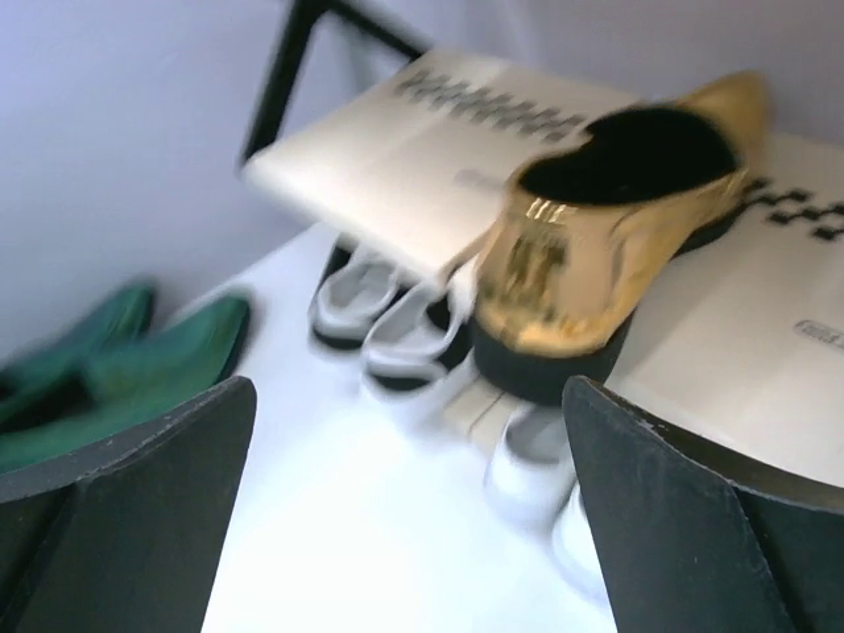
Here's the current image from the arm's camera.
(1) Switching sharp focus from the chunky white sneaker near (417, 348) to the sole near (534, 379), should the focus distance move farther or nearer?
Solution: nearer
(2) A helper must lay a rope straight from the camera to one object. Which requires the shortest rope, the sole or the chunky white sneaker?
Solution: the sole
